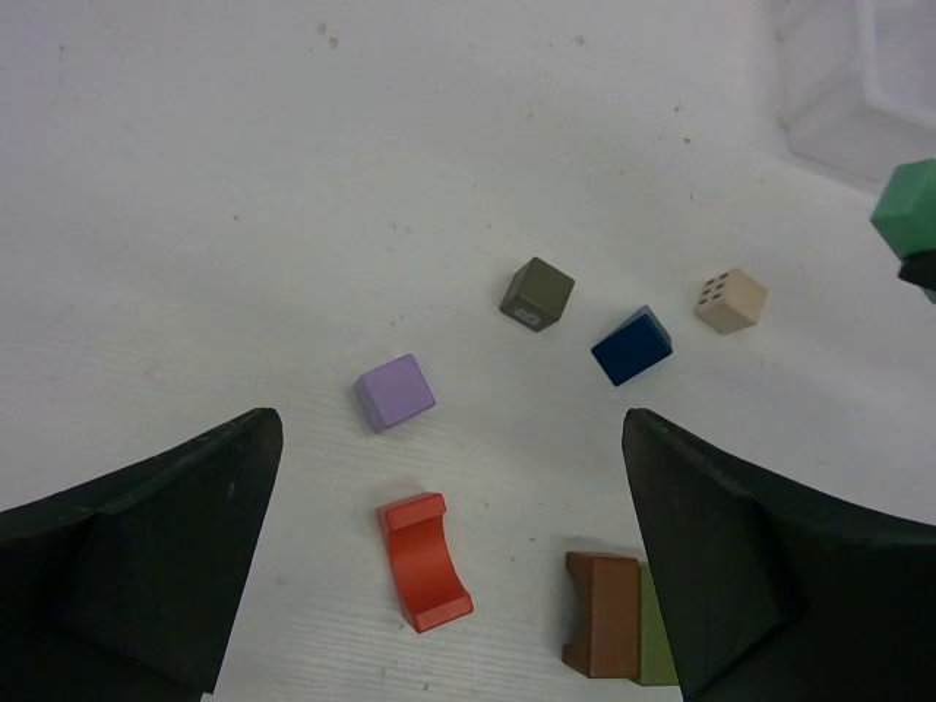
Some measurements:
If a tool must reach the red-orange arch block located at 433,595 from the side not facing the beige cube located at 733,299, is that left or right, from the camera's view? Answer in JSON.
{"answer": "left"}
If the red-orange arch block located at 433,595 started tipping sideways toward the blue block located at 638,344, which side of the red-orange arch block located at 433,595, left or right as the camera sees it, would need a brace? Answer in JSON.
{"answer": "right"}
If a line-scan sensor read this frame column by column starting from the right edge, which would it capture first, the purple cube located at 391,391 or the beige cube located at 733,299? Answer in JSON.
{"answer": "the beige cube"}
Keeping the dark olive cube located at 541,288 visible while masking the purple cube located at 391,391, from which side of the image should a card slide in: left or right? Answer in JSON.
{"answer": "left"}
